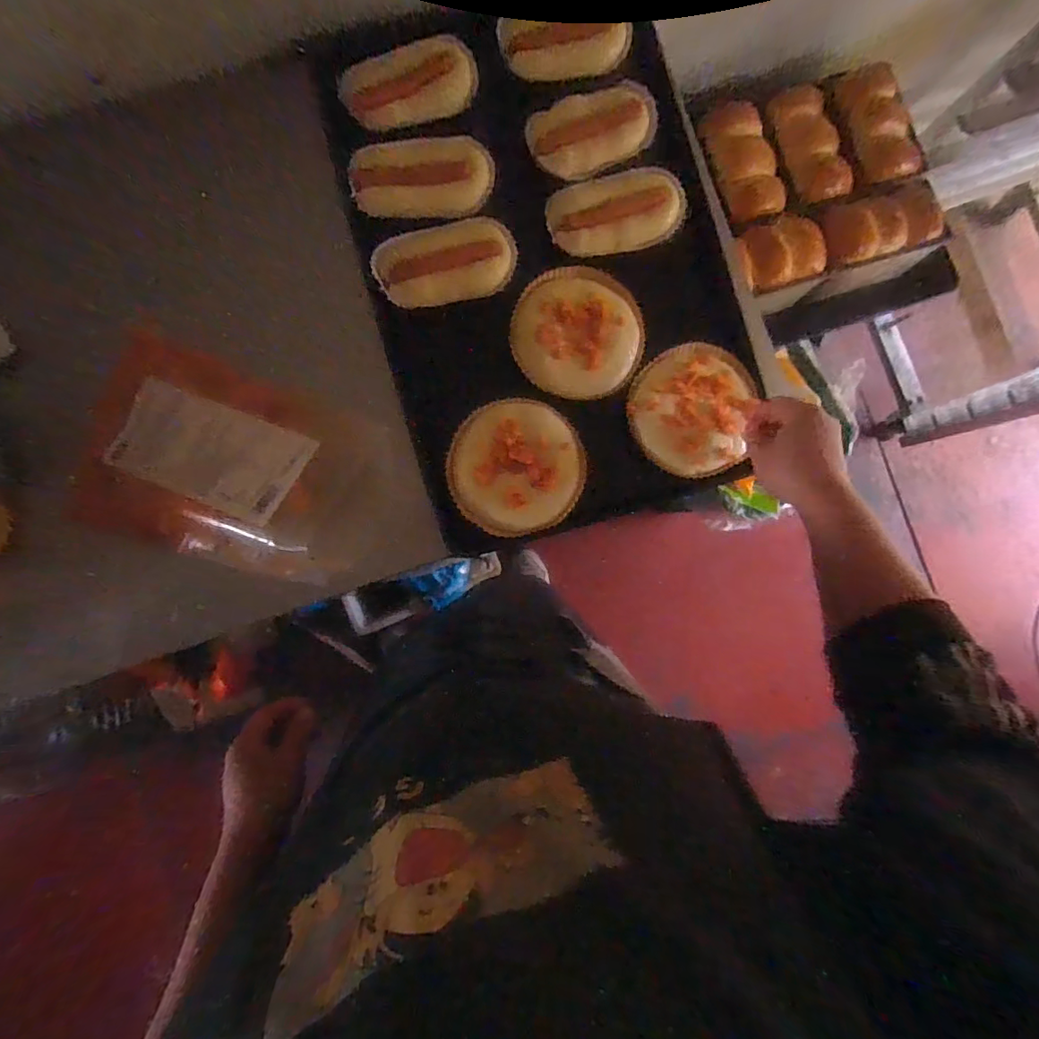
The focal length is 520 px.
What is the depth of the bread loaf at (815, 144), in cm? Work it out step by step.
Edges: (789, 87), (830, 200)
True size ~ 19.7 cm
Size in pixels = sqrt((830 - 789)**2 + (200 - 87)**2) = 120 px
Distance = focal length * true size / size in pixels = 520 * 19.7 / 120 = 85.4 cm
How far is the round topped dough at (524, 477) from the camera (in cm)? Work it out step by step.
Edges: (445, 468), (587, 468)
True size ~ 15.8 cm
Size in pixels = 587 - 445 = 142 px
Distance = focal length * true size / size in pixels = 520 * 15.8 / 142 = 57.9 cm
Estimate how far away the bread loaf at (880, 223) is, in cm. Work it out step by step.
Edges: (824, 242), (940, 205)
True size ~ 20.2 cm
Size in pixels = sqrt((940 - 824)**2 + (242 - 205)**2) = 122 px
Distance = focal length * true size / size in pixels = 520 * 20.2 / 122 = 86.1 cm
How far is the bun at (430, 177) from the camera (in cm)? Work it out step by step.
Edges: (348, 177), (495, 177)
True size ~ 16.4 cm
Size in pixels = 495 - 348 = 147 px
Distance = focal length * true size / size in pixels = 520 * 16.4 / 147 = 58.0 cm
